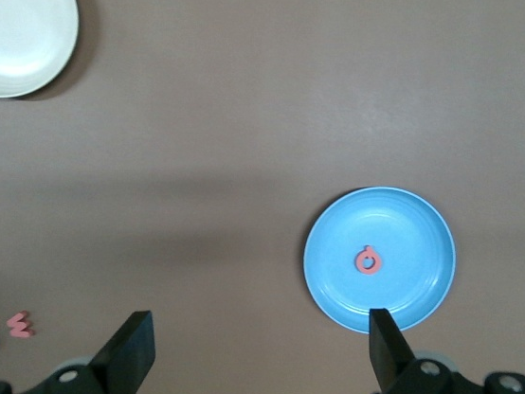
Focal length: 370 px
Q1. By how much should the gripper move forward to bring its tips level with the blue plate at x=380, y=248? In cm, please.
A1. Around 32.2cm

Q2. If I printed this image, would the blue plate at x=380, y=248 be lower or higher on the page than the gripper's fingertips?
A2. Higher

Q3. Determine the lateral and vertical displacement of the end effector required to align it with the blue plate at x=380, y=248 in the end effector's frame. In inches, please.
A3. Right 5.5in; down 2.7in

